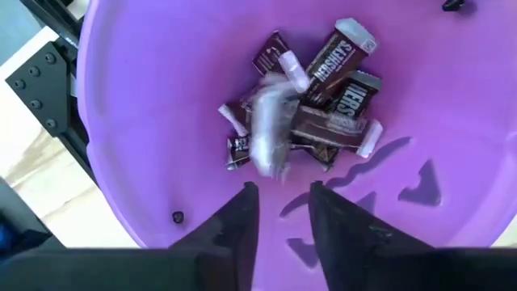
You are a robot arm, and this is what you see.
What's the physical length of the silvery wrapper near (275, 100), in centimeters? Leave out the unit.
7.6
The silvery wrapper near (275, 100) — depth, in centimeters? Leave out the unit.
17.9
will need to grip the silvery wrapper near (275, 100), how wide is it
(Unit: centimeters) Leave out the unit.
2.7
